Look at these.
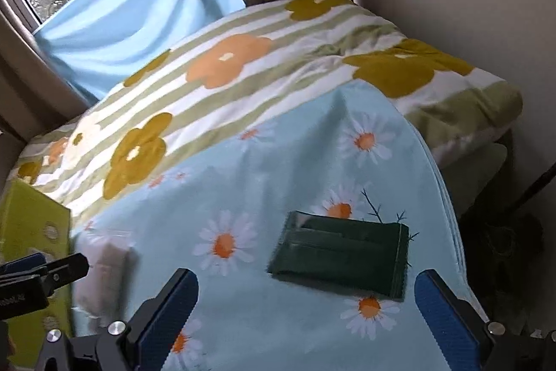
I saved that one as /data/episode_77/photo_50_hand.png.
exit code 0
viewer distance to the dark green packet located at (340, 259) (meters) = 0.18
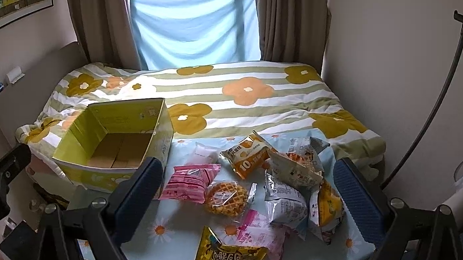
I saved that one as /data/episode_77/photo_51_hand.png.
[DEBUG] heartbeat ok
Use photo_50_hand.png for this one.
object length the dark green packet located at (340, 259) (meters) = 0.10
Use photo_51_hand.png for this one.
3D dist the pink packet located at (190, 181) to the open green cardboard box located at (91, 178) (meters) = 0.24
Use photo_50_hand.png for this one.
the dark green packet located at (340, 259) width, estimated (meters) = 0.05
